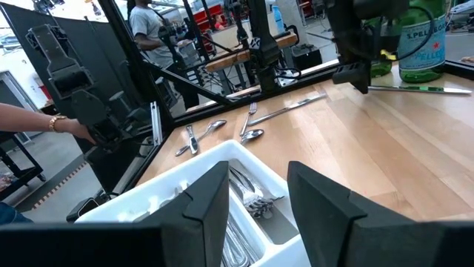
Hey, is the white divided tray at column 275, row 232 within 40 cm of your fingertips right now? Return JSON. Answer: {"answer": true}
